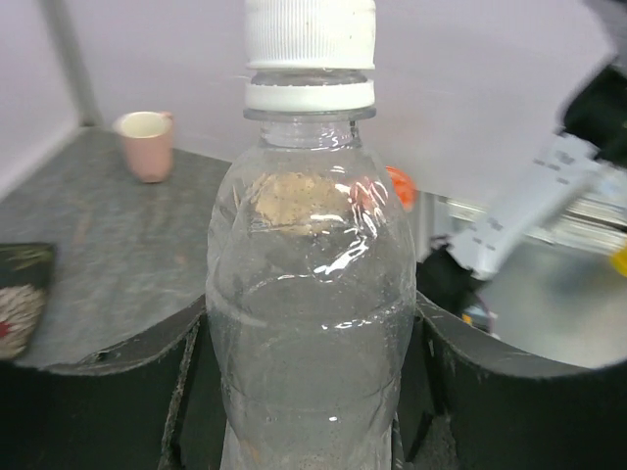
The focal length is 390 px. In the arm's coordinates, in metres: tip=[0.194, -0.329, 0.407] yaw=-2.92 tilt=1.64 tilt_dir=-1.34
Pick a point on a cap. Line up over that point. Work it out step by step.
Cap: at (310, 34)
Going straight down, the gripper lands at: (315, 284)
Error right in the picture ≈ -0.011 m
Error up in the picture ≈ -0.008 m (measured in the arm's xy plane; from this camera angle, the point appears above the landing spot)
Picture right, in the arm's axes = (cos(yaw), sin(yaw)) = (cos(-2.92), sin(-2.92)) = (-0.976, -0.220)
Picture up, in the arm's axes = (-sin(yaw), cos(yaw)) = (0.220, -0.976)
Move = error right * picture right + error up * picture up = -0.011 * (-0.976, -0.220) + (-0.008) * (0.220, -0.976) = (0.009, 0.010) m
Target = tip + move = (0.194, -0.329) + (0.009, 0.010) = (0.203, -0.319) m
Distance to move = sqrt(0.009^2 + 0.010^2) = 0.013 m
Lined up before moving (within 0.02 m)? 0.013 < 0.02, so yes
